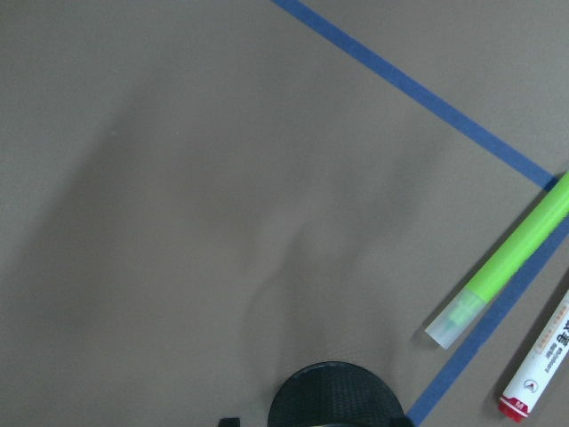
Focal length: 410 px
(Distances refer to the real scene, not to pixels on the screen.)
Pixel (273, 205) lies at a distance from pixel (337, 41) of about 11cm.
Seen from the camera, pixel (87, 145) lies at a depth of 27cm.
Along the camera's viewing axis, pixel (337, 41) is 26cm out.
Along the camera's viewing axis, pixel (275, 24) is 27cm out.
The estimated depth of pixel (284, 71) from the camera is 27cm.
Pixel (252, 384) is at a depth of 25cm.
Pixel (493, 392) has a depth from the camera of 24cm.
